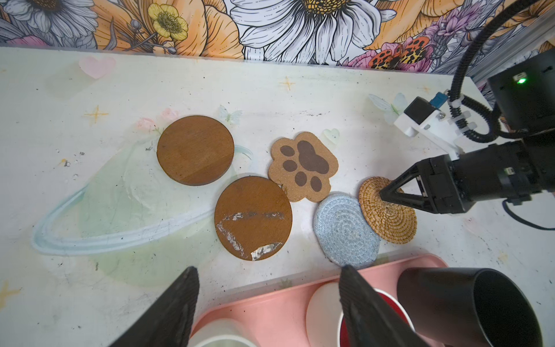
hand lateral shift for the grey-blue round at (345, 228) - 119 mm to the right.
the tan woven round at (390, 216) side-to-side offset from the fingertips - 199 mm to the right.
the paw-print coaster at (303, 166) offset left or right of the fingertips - 58 mm to the right.
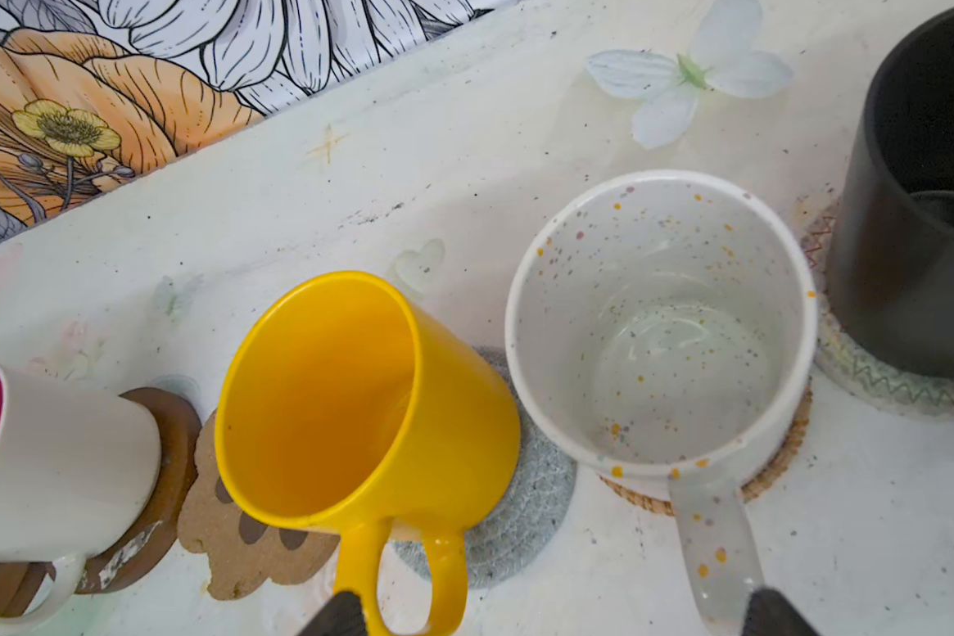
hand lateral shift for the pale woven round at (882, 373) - 135 mm to the right.
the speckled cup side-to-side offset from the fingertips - 51 mm to the right.
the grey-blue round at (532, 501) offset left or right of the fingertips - 7 mm to the left.
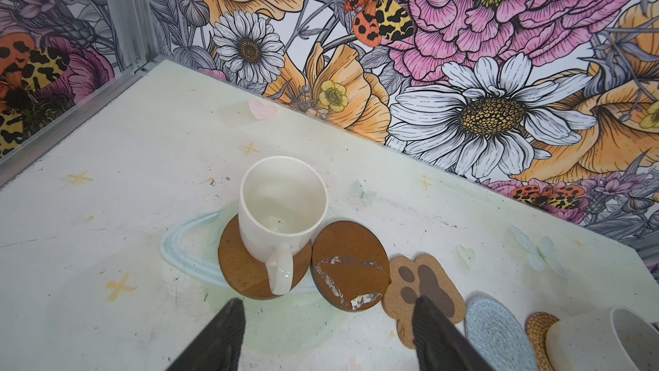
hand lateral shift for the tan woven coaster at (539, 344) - 300 mm to the right.
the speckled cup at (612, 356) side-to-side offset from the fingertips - 317 mm to the right.
